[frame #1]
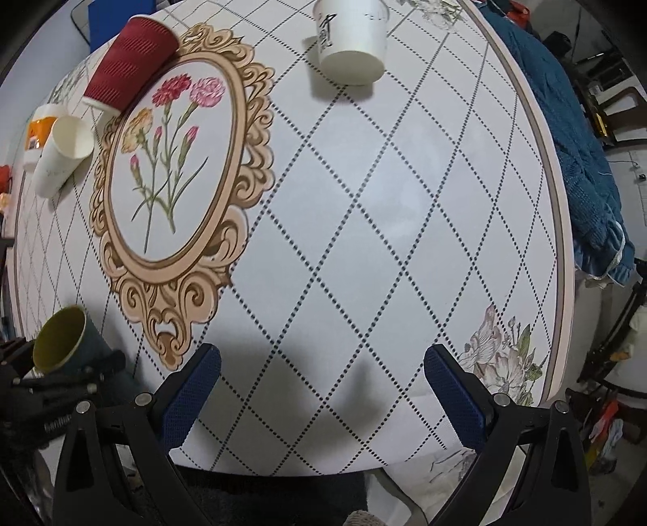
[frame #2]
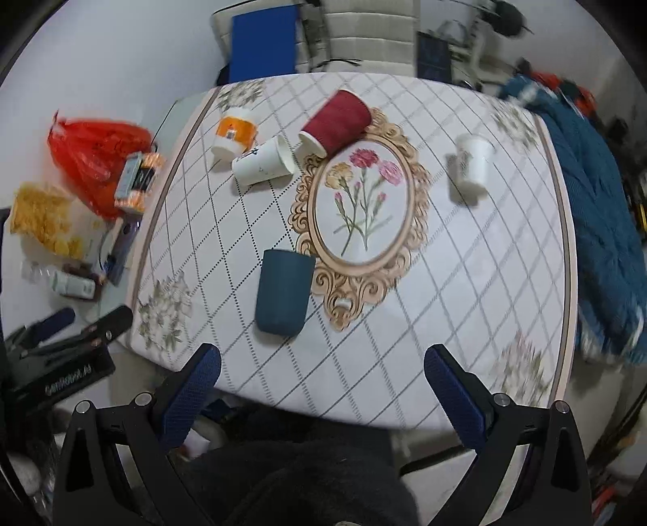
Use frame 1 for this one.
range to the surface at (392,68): 17.5 cm
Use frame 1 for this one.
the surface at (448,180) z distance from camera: 18.1 cm
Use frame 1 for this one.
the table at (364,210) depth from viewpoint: 18.1 cm
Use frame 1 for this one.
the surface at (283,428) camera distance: 18.8 cm
